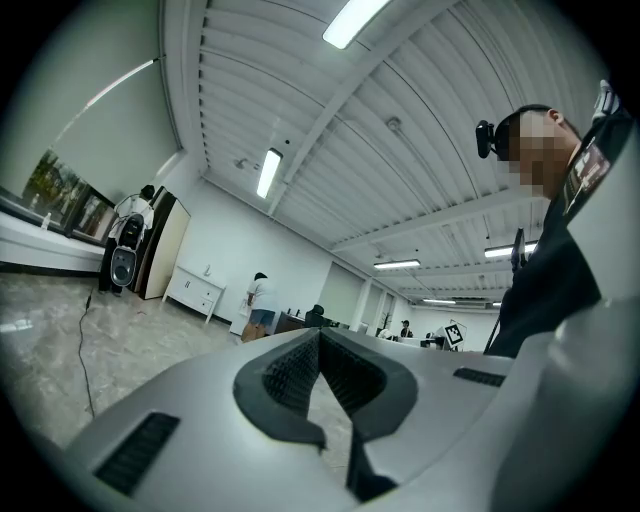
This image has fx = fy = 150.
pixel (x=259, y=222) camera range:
3664 millimeters
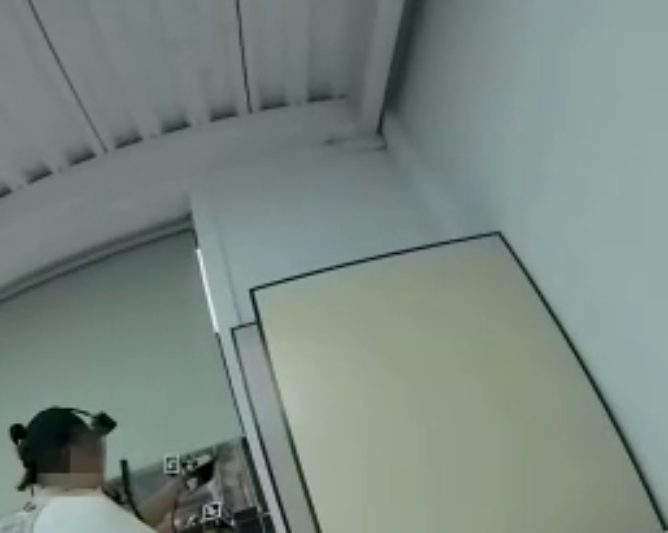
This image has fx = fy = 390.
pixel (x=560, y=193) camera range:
1123 millimeters
